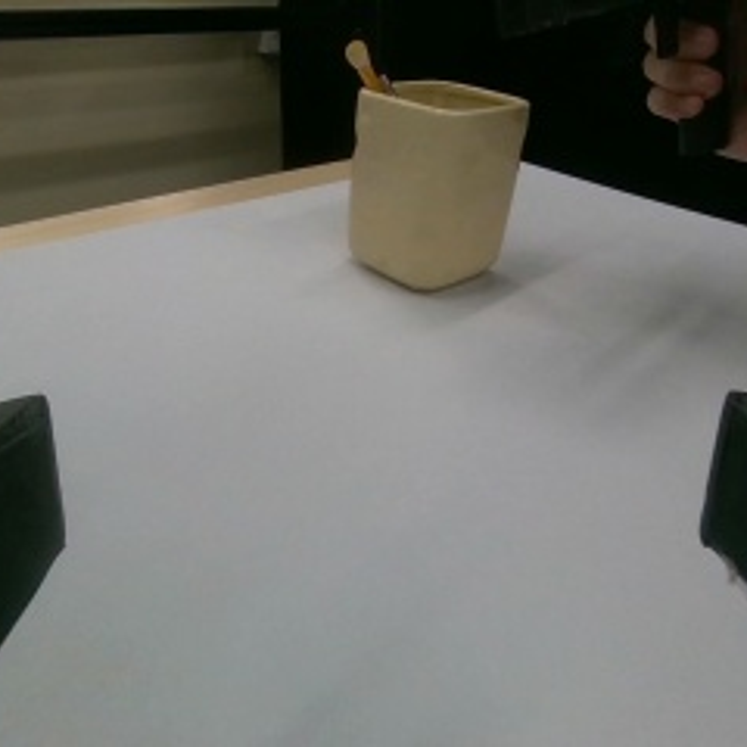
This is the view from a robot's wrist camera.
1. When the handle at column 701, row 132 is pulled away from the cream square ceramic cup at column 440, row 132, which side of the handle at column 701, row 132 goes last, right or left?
left
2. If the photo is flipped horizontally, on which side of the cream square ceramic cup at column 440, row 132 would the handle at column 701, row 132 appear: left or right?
left
